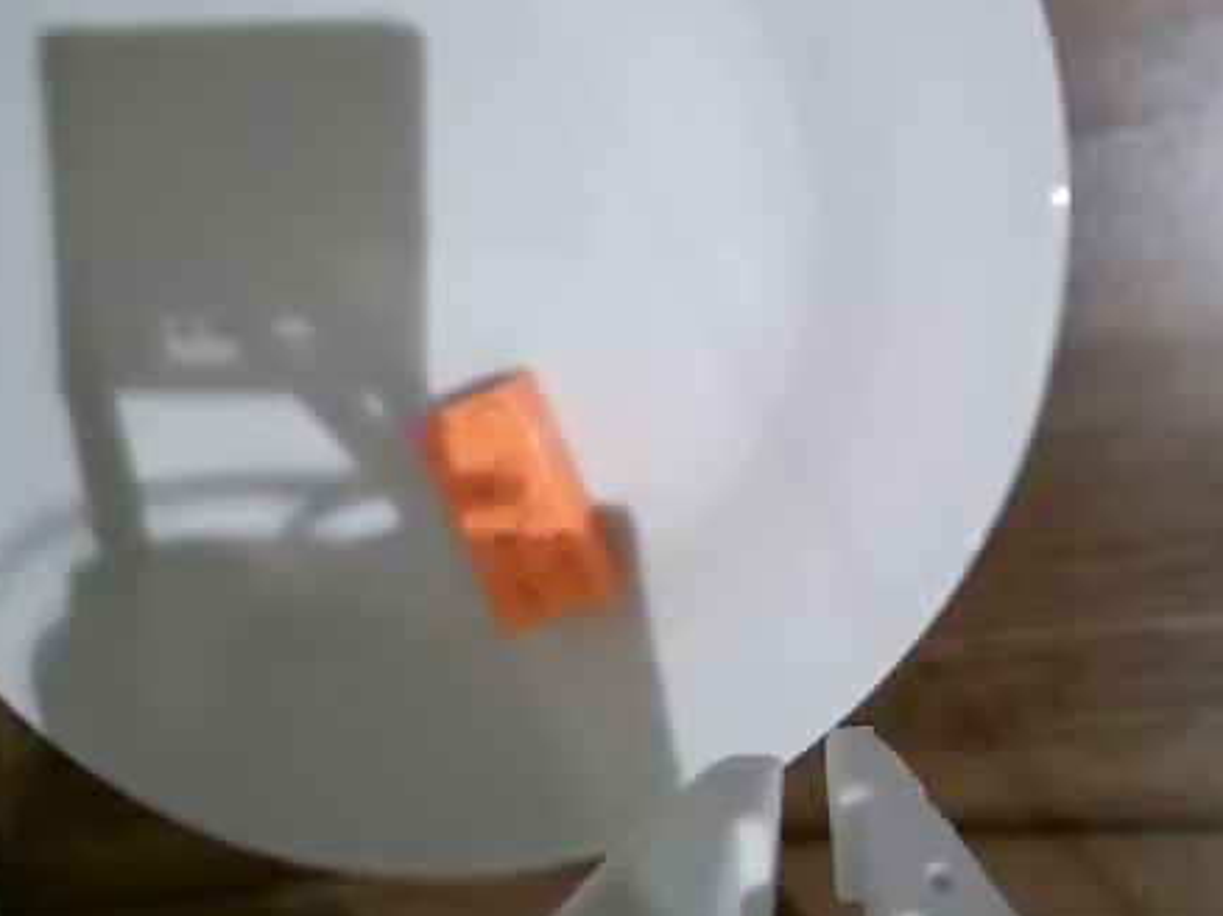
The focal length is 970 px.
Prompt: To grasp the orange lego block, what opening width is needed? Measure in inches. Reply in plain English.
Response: The orange lego block has a width of 0.7 in.

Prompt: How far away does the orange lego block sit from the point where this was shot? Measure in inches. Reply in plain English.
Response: Measured from the camera, the orange lego block is 5.6 in away.

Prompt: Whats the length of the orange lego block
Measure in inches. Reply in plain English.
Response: Measured end to end, the orange lego block is approximately 1.4 in.

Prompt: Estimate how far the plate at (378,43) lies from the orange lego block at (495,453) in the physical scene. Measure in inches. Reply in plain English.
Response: In the real scene, the orange lego block at (495,453) and the plate at (378,43) are separated by 2.5 in, point to point.

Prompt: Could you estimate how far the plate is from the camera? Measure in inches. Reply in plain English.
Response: The z-distance from the camera to the plate is 5.7 in.

